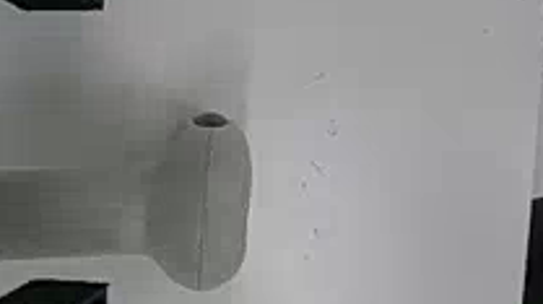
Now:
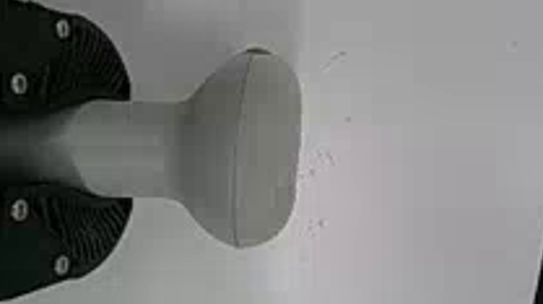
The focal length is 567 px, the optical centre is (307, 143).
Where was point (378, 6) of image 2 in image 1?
[350, 28]
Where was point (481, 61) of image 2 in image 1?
[450, 69]
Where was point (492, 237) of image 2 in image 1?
[477, 232]
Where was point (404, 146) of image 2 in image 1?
[386, 153]
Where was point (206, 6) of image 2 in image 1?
[197, 42]
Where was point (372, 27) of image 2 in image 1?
[347, 47]
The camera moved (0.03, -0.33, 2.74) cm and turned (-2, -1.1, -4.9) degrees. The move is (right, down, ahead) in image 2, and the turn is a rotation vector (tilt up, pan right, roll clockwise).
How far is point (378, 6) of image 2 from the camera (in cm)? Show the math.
Match in image 1: (350, 28)
Lens distortion: small
With the camera's turn undone = (350, 28) rotated by (2, 1.1, 4.9) degrees = (372, 12)
Parallax in x = 372 - 378 = -6 px, too small to triangulate
Estimated depth: about 28.7 cm
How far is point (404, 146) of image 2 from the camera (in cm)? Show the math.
Match in image 1: (386, 153)
Lens distortion: small
With the camera's turn undone = (386, 153) rotated by (2, 1.1, 4.9) degrees = (397, 140)
Parallax in x = 397 - 404 = -7 px, too small to triangulate
Estimated depth: about 32.0 cm
